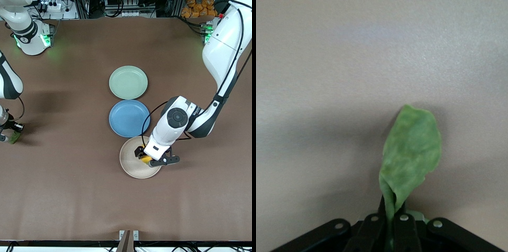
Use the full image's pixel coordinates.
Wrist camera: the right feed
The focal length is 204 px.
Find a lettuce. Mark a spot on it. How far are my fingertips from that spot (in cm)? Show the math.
Where the fingertips would meet: at (394, 200), depth ≈ 16.4 cm
Lettuce: at (411, 152), depth ≈ 14.2 cm
Ahead = object depth − fingertip depth = 14.2 − 16.4 = -2.2 cm
Right of the fingertips ≈ 1.3 cm
Down from the fingertips ≈ -4.2 cm
Straight-line distance = √(ahead² + right² + down²) = √((-2.2)² + 1.3² + (-4.2)²) = 4.9 cm
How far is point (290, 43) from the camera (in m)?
0.15
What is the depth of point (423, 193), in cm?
16.6
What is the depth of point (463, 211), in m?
0.17
